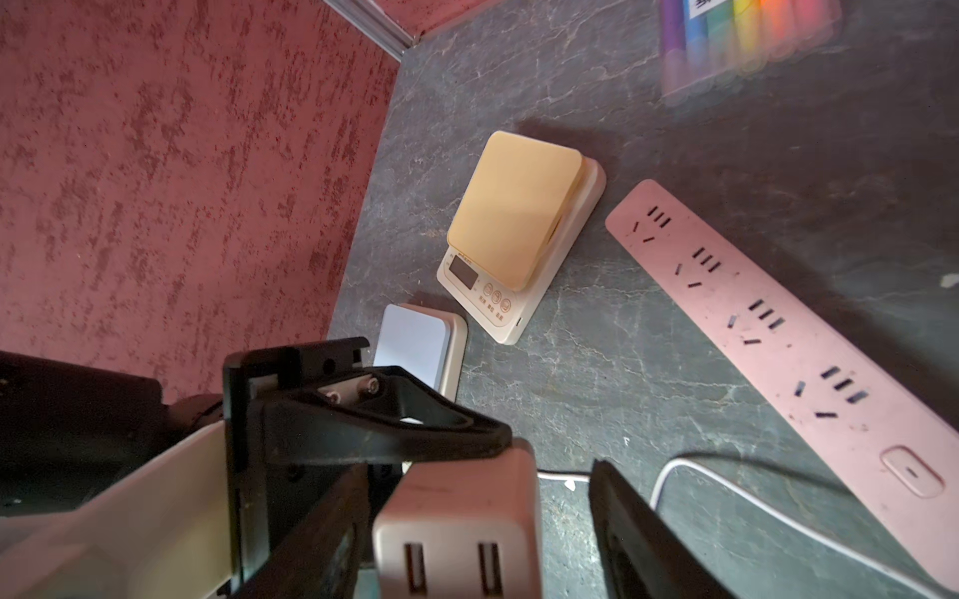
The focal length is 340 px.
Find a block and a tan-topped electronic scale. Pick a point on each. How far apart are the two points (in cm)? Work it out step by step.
Block: pixel (457, 518), depth ≈ 7.8 cm
Tan-topped electronic scale: pixel (513, 228), depth ≈ 31.8 cm
Difference across the image ≈ 11.4 cm
Depth difference = 31.8 - 7.8 = 24.0 cm
Distance = √(difference across the image² + depth difference²) = √(11.4² + 24.0²) = 26.6 cm
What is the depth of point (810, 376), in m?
0.171
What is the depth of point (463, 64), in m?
0.480
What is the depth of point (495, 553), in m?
0.077
